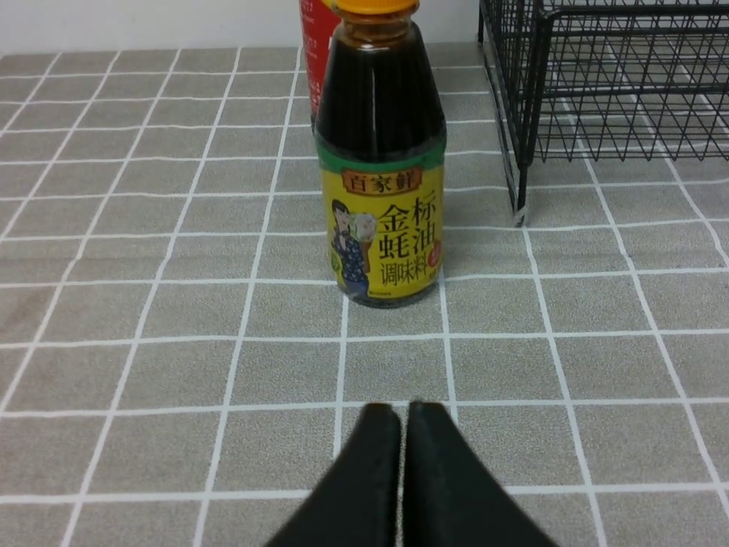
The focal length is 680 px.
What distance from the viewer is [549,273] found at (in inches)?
13.81

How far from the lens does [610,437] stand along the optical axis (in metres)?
0.28

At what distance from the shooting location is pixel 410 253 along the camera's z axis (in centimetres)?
31.5

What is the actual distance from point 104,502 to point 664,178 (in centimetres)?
34.8

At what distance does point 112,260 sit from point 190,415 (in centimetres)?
11.9

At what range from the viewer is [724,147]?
435mm

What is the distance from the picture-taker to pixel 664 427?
279mm

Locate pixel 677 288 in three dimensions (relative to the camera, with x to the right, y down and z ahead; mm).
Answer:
(157, 7, 340)

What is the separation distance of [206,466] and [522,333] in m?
0.15

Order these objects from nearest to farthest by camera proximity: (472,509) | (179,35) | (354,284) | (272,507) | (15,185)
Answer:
(472,509) < (272,507) < (354,284) < (15,185) < (179,35)

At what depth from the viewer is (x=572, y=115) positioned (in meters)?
0.47

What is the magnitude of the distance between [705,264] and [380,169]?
0.621ft

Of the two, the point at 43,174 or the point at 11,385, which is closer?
the point at 11,385

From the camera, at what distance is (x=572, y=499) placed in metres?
0.26

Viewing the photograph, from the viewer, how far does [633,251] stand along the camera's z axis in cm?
36.2

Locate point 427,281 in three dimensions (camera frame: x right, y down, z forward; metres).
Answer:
(0.031, 0.004, 0.334)

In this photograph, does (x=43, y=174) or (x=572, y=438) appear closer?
(x=572, y=438)

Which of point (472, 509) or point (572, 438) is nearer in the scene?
point (472, 509)

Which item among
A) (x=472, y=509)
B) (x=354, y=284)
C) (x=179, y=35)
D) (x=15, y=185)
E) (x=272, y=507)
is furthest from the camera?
(x=179, y=35)

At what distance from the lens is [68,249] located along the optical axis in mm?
379

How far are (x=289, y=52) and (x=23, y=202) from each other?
242mm

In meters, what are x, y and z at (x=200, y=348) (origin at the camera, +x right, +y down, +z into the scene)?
(-0.076, 0.035, 0.321)

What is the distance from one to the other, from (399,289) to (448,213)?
0.08 meters
